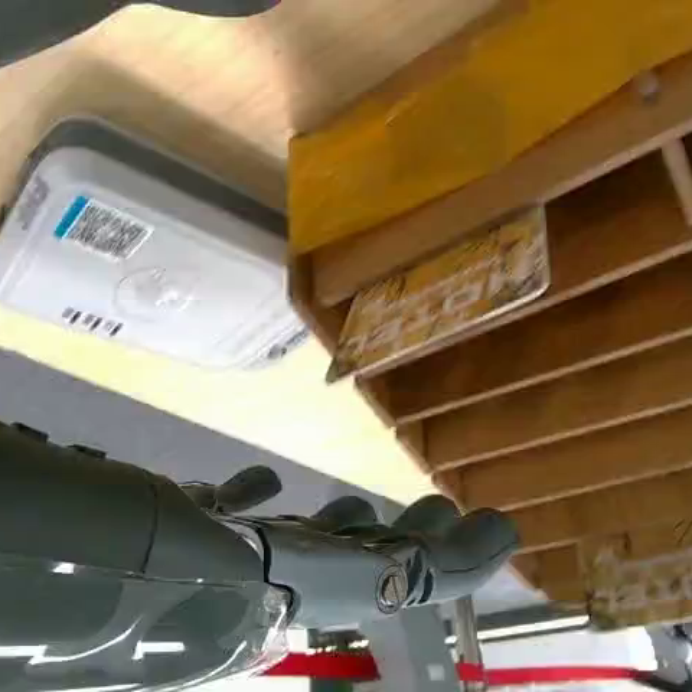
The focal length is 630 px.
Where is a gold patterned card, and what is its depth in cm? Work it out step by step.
Position in the image: (671, 573)
Edges: (667, 525), (685, 620)
Size in the image = √((685 - 667)² + (620 - 525)²) = 97 px
Real size ≈ 3.1 cm
Depth = focal length × real size / size in the image = 630 × 3.1 / 97 = 20.1 cm
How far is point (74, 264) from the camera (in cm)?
22.4
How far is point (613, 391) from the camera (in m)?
0.194
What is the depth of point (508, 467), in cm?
22.9
